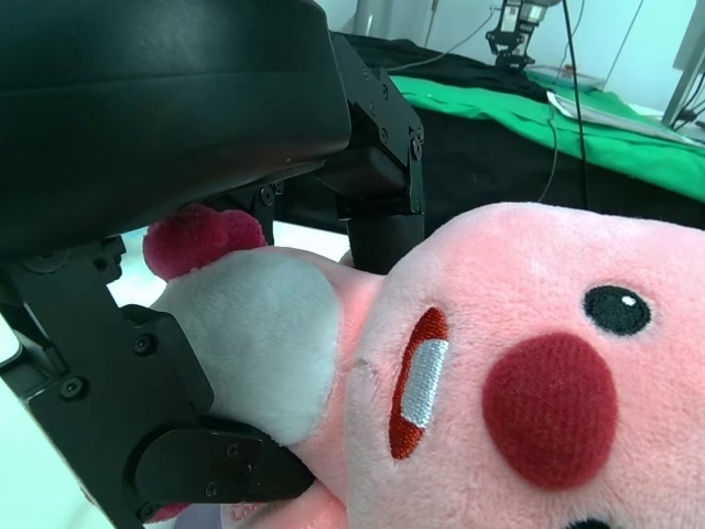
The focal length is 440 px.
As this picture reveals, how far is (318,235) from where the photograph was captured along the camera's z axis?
46.3 cm

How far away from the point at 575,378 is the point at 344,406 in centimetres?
4.5

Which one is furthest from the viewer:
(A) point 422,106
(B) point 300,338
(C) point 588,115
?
(C) point 588,115

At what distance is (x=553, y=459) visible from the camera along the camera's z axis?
0.218 feet

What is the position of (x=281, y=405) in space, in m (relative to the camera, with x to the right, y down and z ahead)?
(-0.017, 0.030, 0.094)

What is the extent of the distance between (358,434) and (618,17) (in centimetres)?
223.0

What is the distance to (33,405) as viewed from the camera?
0.223 feet

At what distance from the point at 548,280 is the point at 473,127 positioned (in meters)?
0.674

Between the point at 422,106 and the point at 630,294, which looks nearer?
the point at 630,294

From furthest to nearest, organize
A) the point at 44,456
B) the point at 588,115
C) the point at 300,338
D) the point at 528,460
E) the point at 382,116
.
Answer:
1. the point at 588,115
2. the point at 44,456
3. the point at 382,116
4. the point at 300,338
5. the point at 528,460

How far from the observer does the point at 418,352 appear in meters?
0.084

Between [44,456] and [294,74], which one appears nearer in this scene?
[294,74]

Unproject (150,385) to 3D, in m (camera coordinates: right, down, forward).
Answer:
(-0.039, 0.022, 0.081)

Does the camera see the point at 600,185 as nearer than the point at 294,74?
No

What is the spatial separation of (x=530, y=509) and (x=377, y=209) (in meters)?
0.102

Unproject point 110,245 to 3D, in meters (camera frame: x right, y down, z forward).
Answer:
(-0.043, -0.003, 0.075)

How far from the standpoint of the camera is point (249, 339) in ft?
0.311

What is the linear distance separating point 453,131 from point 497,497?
688 millimetres

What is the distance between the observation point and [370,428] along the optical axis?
0.281 ft

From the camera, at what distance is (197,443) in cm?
8.7

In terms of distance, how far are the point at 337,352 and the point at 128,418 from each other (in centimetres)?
4.1

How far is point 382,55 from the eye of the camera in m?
0.924

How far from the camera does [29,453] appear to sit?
0.201m
